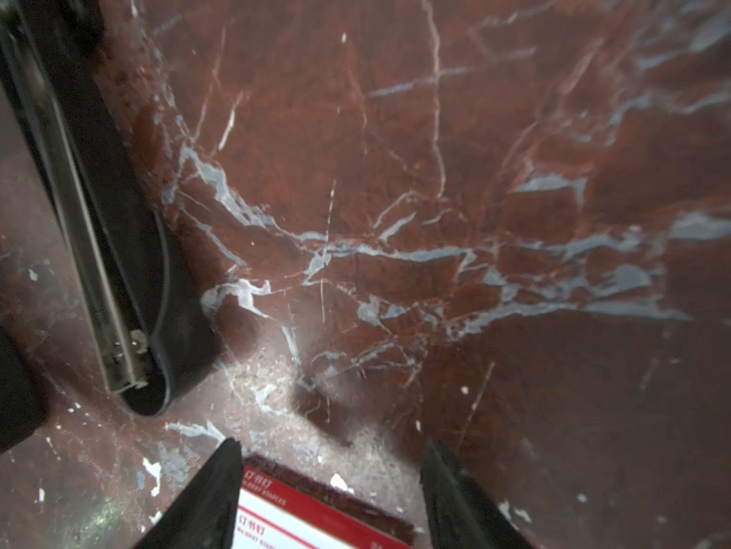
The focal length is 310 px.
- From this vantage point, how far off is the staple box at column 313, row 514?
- ~0.107 m
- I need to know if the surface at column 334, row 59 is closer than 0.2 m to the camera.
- Yes
